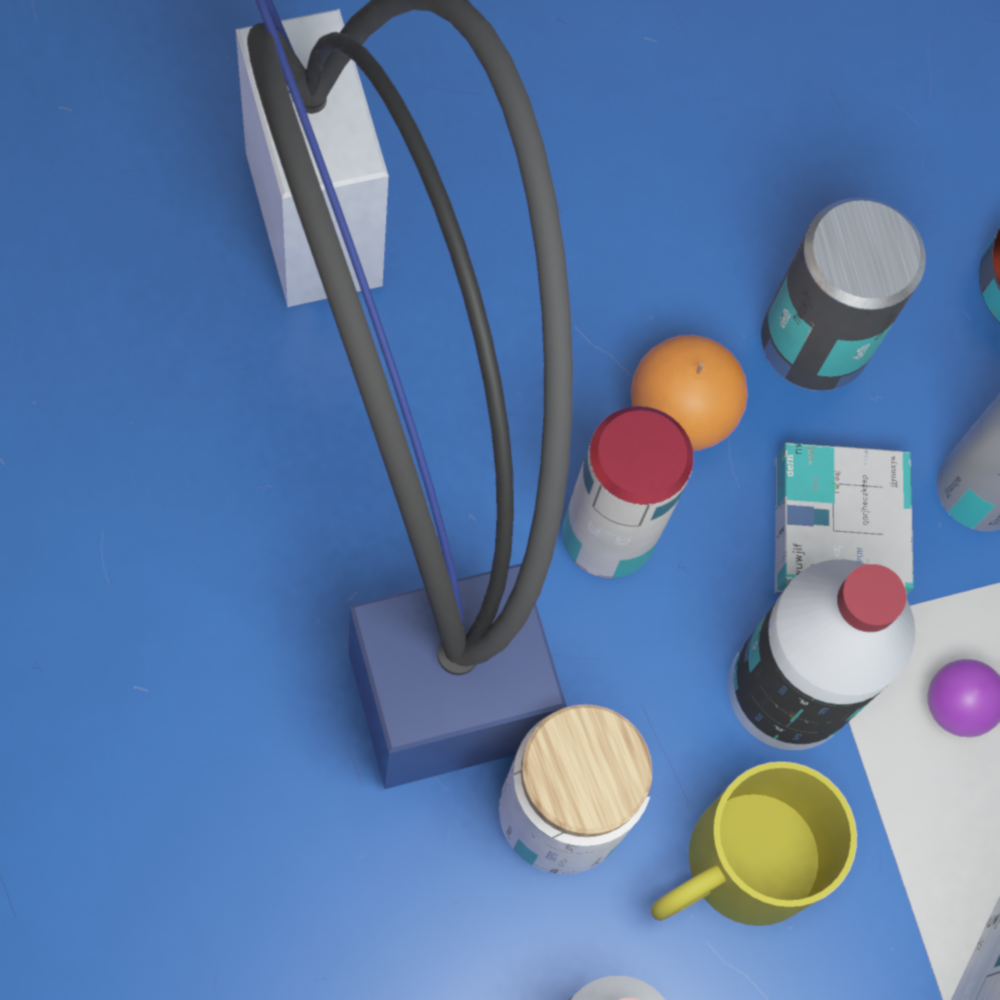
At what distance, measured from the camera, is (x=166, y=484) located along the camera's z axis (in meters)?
1.111

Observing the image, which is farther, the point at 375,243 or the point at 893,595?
the point at 375,243

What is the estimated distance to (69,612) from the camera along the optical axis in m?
1.082

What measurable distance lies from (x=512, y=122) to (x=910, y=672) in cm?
43.1

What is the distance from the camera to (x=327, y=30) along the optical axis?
1058mm

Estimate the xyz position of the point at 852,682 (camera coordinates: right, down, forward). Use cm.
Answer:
(17.1, 8.9, 96.2)

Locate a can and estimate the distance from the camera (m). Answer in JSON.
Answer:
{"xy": [842, 293], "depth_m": 1.048}

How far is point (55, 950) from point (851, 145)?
662mm

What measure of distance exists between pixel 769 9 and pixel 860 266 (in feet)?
0.877

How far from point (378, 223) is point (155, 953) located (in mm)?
405

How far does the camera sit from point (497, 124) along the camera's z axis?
47.38 inches

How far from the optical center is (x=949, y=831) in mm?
1079

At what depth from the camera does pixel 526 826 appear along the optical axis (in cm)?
98.5

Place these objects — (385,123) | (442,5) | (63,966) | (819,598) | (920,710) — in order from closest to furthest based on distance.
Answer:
1. (442,5)
2. (819,598)
3. (63,966)
4. (920,710)
5. (385,123)

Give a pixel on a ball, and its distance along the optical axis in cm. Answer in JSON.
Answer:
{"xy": [965, 698], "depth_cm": 106.2}

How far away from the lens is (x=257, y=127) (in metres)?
1.068

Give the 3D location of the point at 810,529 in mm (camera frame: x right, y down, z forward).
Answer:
(173, 16, 1102)

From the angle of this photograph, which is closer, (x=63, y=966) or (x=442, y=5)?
(x=442, y=5)

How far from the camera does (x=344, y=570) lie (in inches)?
43.41
